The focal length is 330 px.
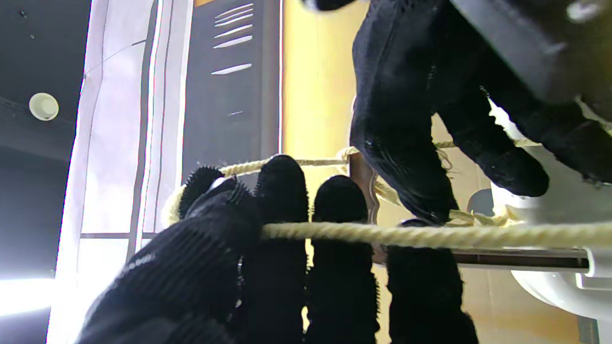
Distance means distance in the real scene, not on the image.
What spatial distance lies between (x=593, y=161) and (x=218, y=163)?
1.576 ft

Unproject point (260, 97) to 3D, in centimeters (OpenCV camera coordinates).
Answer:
(-7.6, -12.2, 53.7)

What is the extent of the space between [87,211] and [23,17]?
5.543ft

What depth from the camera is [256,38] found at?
0.559 m

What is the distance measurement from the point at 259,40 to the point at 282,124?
16.1cm

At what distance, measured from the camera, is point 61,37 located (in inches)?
67.85

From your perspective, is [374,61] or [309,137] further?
[309,137]

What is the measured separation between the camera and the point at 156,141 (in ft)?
1.957

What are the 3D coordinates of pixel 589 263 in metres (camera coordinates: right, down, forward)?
(0.141, 0.046, 0.183)

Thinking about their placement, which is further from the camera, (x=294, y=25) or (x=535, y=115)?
(x=294, y=25)

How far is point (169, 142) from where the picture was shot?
1.919 ft

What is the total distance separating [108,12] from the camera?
2.340 feet

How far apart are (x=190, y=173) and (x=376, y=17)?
0.500 m

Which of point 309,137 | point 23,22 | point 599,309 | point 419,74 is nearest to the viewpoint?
point 419,74

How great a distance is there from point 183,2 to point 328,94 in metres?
0.374

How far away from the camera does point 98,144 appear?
0.649m

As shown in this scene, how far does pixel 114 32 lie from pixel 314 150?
0.558 meters

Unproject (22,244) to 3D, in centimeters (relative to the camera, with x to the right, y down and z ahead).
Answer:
(-144.5, 37.1, 150.6)

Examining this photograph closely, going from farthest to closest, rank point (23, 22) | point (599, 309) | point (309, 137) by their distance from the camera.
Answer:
point (23, 22) → point (309, 137) → point (599, 309)

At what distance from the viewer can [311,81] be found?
1.695 feet

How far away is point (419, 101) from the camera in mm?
127

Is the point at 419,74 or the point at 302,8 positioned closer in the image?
the point at 419,74

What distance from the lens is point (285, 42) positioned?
1.775ft
